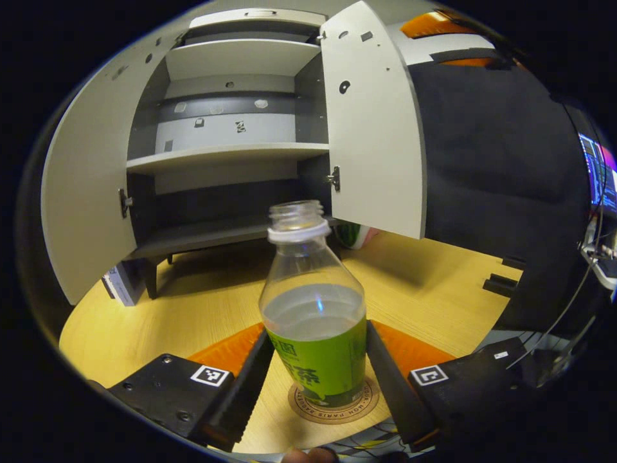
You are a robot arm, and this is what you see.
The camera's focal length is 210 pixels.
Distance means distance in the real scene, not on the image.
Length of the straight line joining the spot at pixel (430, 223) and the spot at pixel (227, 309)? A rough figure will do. 86 centimeters
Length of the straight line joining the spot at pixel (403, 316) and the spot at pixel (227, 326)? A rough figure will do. 29 centimeters
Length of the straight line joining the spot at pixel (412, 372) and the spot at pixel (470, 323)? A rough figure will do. 28 centimeters
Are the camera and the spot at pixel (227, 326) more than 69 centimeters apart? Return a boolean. false
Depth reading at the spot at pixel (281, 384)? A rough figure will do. 18 centimeters
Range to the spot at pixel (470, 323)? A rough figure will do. 22 centimeters
